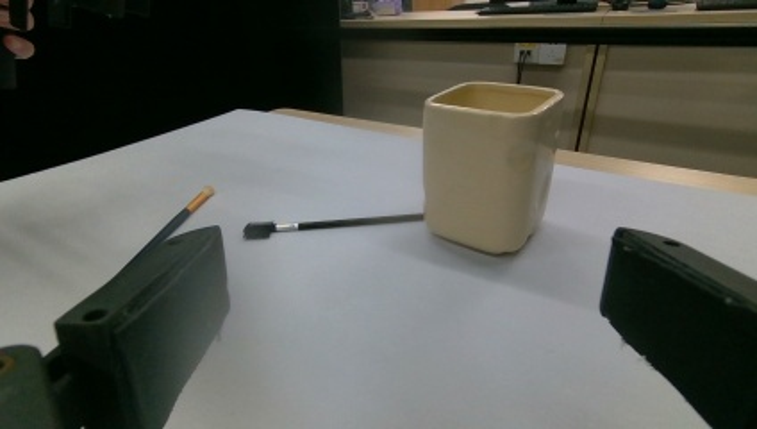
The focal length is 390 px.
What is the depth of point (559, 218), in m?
0.336
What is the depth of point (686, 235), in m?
0.305
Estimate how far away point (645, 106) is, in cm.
127.9
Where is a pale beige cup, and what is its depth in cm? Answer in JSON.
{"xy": [490, 120], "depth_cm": 24.3}
